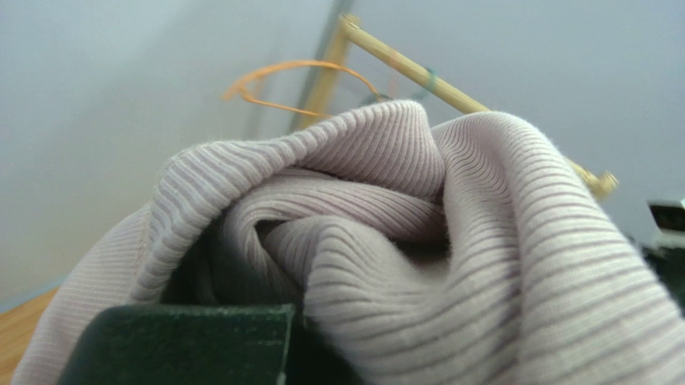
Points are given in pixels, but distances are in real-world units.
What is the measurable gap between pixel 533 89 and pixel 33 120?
82.2 centimetres

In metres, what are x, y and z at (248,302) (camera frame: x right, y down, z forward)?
(-0.023, 0.025, 0.079)

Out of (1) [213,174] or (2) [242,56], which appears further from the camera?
(2) [242,56]

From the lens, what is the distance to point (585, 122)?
656mm

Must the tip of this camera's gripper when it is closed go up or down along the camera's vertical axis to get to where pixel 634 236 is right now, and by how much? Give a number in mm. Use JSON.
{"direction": "down", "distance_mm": 61}

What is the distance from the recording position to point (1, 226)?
0.513 metres

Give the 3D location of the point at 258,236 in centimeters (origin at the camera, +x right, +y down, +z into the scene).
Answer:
(-2.0, 0.9, 7.6)

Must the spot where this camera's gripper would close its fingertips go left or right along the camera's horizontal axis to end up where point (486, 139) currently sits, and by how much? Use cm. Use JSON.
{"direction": "right", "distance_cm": 3.4}

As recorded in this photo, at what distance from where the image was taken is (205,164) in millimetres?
75

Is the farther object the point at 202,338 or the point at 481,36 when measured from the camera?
the point at 481,36

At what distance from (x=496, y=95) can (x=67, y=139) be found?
0.758m

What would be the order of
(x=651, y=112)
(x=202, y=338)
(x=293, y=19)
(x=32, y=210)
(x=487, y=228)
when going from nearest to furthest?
(x=202, y=338) → (x=487, y=228) → (x=32, y=210) → (x=651, y=112) → (x=293, y=19)

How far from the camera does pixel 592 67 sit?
62.4 centimetres

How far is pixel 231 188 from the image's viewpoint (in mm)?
71

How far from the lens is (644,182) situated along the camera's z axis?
64.6cm

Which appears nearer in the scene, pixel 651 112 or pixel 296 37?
pixel 651 112

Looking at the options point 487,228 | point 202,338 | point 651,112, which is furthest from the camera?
point 651,112

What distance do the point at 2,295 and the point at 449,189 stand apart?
2.632ft

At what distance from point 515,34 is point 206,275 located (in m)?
0.747

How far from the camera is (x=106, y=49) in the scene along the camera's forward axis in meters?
0.494

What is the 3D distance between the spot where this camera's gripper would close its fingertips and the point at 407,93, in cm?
64.3

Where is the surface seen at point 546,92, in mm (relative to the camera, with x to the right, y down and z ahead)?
(384, -200, 666)

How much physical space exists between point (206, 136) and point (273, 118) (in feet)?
0.802

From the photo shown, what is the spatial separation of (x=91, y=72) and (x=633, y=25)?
0.863 meters

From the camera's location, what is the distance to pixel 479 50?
68.6 centimetres

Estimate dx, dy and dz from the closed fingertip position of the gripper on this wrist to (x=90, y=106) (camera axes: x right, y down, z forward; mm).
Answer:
(-388, -155, 370)

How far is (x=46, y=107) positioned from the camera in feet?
1.542
